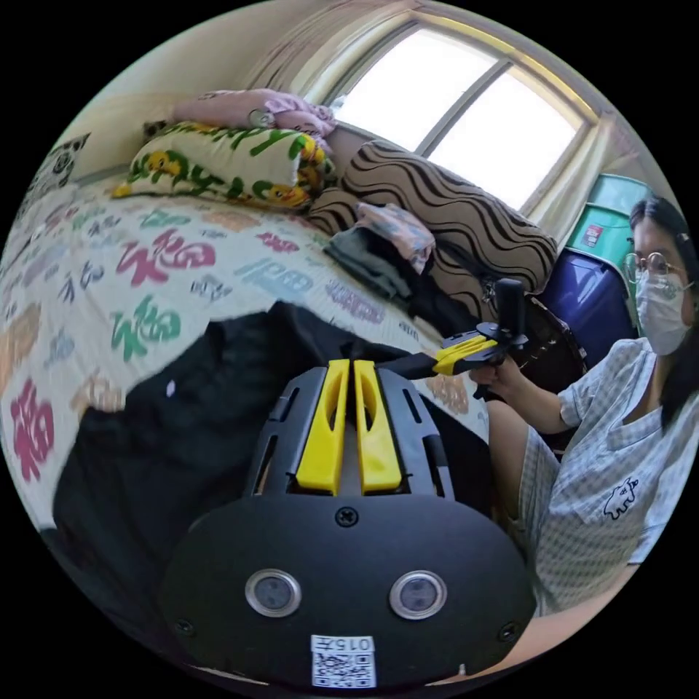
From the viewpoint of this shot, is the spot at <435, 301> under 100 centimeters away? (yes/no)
Yes.
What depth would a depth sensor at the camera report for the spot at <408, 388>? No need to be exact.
About 10 centimeters.
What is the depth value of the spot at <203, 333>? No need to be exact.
About 21 centimeters.
